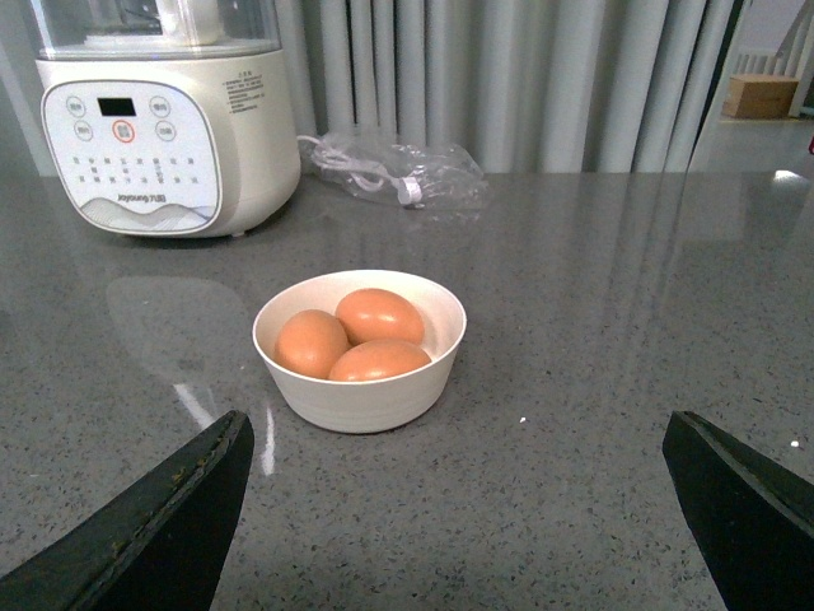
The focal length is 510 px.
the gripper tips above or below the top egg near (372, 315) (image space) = Below.
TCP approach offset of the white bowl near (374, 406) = 0.117m.
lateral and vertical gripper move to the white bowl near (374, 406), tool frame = Left: 0.025m / down: 0.096m.
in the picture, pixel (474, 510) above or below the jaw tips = Below.
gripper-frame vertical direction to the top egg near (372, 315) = Down.
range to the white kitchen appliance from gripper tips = 0.411m.
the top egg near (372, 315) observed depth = 0.300m.
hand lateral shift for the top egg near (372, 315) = Left: 0.030m.
